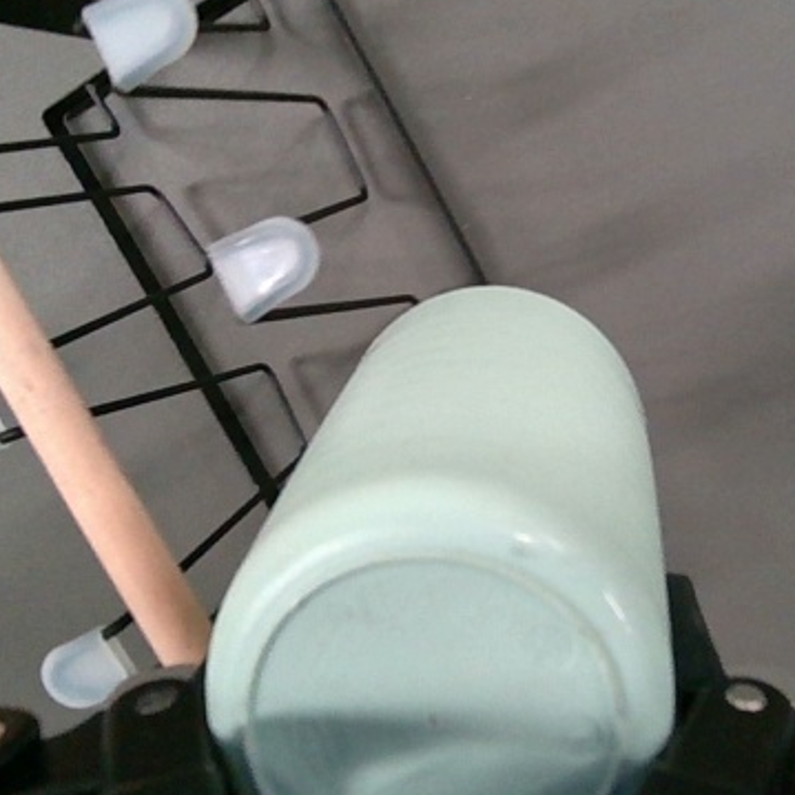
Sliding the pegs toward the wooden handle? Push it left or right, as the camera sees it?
left
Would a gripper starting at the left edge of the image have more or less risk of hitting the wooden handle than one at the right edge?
more
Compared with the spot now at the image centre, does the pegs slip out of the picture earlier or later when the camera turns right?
earlier
